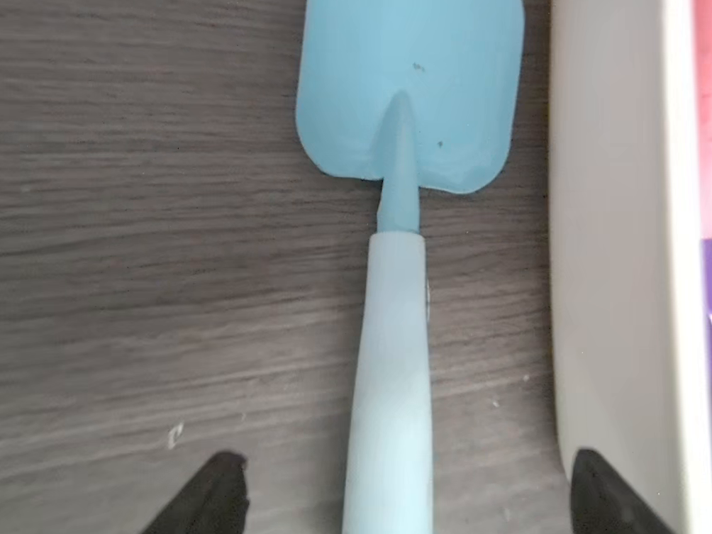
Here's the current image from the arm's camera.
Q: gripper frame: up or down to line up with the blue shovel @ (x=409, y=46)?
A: up
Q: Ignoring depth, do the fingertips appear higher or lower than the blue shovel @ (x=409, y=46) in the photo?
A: lower
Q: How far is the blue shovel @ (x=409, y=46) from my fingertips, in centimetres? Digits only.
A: 11.6
